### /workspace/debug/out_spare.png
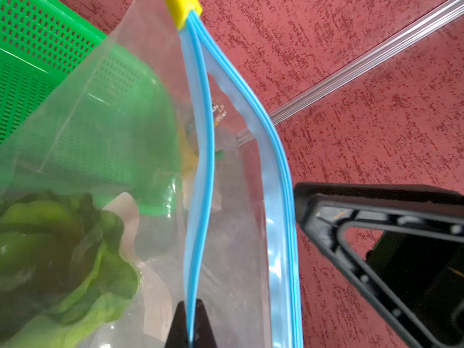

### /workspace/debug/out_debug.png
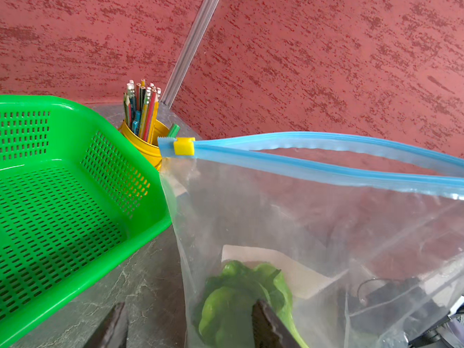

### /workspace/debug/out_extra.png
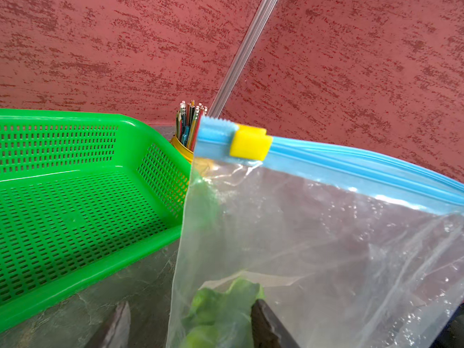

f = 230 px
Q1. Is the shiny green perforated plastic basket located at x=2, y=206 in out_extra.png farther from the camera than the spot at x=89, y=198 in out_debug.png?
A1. No.

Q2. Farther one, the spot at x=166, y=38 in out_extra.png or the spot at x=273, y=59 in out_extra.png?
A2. spot at x=273, y=59 in out_extra.png

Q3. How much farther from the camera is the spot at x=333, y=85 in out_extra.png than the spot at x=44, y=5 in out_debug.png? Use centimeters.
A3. 42

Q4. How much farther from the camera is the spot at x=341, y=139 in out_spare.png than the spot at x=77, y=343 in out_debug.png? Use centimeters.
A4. 55

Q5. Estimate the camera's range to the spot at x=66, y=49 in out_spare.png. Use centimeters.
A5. 32

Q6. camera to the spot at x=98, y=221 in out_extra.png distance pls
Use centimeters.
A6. 34

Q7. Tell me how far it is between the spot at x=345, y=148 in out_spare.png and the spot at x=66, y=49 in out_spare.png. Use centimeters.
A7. 73

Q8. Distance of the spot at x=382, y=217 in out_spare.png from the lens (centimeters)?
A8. 10

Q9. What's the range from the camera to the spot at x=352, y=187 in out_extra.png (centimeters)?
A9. 15

